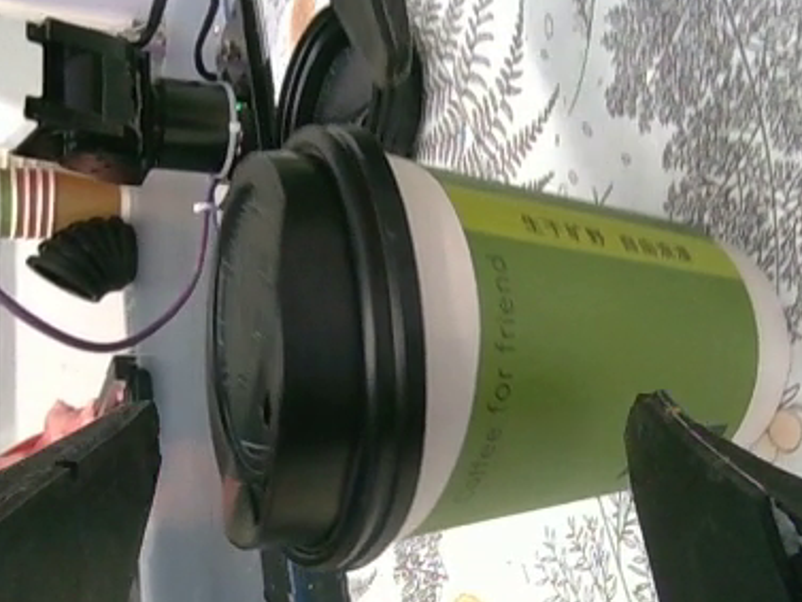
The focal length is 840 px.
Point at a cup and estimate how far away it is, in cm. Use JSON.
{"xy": [435, 347], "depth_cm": 13.9}
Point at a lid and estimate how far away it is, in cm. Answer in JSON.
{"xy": [318, 324], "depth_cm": 13.6}
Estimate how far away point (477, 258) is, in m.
0.147
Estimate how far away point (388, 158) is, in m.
0.149
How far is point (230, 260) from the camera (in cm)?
17.1
